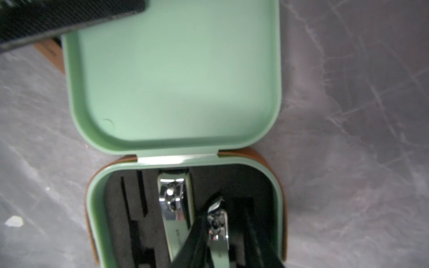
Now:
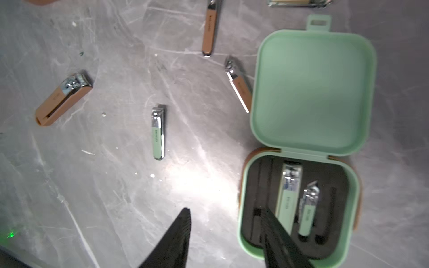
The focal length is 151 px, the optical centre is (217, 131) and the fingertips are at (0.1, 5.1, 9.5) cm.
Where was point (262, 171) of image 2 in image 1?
[129, 194]
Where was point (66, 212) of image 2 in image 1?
out of view
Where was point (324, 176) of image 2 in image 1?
[228, 183]
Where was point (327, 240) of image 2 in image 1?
out of view
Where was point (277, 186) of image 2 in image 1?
[159, 214]
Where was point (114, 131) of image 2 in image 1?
out of view
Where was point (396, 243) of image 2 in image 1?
[348, 249]
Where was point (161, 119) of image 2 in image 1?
out of view
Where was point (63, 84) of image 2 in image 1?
out of view
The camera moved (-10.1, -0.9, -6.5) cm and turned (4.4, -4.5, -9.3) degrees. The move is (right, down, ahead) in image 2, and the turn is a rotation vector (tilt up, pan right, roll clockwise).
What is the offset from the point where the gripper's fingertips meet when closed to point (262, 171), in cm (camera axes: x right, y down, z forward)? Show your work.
Same point in image 1: (129, 194)
Lens distortion: small
Corrected for the turn = (129, 194) rotated by (-4.4, 4.5, 9.3) degrees = (132, 191)
Parallax in x = 132 - 262 = -130 px
Pixels from centre = 132 - 217 = -85 px
Depth = (focal length * move right - pixels from centre * move ahead) / parallax = (151 * (-10.1) - (-85) * (-6.5)) / (-130) = (-1525.1 - 552.5) / (-130) = -2077.6 / (-130) = 16.0 cm
Right of the camera: about 4.8 cm
Down from the camera: about 3.9 cm
From the fingertips = (right, down, depth) - fingertips = (4.8, 3.9, 16.0) - (0.1, 5.1, 9.5) = (4.7, -1.2, 6.5) cm
Between the fingers? no
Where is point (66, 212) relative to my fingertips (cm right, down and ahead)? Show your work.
Same point in image 1: out of view, so can't triangulate
Depth: about 20.3 cm
Right of the camera: about -20.4 cm
Down from the camera: about 10.2 cm
From the fingertips = (right, down, depth) - fingertips = (-20.4, 10.2, 20.3) - (0.1, 5.1, 9.5) = (-20.5, 5.1, 10.8) cm
Between the fingers? no
